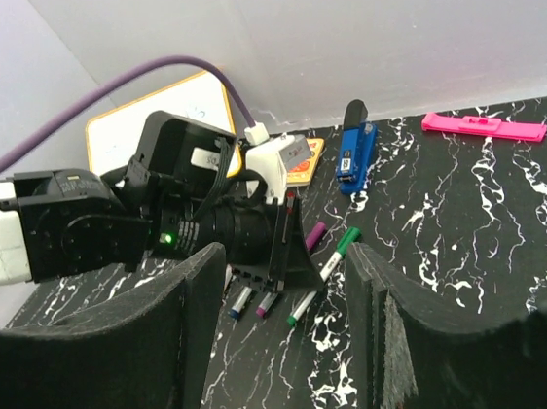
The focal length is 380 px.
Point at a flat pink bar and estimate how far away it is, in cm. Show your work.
Pixel: (486, 126)
Edge pixels: (423, 120), (545, 133)
Size in pixels = √((545 - 423)² + (133 - 120)²) = 123 px
Physical size ≈ 15.7 cm
Distance from the camera = focal length × physical size / size in pixels = 380 × 15.7 / 123 = 48.5 cm
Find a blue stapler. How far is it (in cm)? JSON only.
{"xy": [353, 149], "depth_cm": 53.3}
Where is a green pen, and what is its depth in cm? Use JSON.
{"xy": [329, 264], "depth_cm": 45.7}
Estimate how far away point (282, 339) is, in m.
0.416
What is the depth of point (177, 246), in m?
0.304
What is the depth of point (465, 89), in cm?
56.9
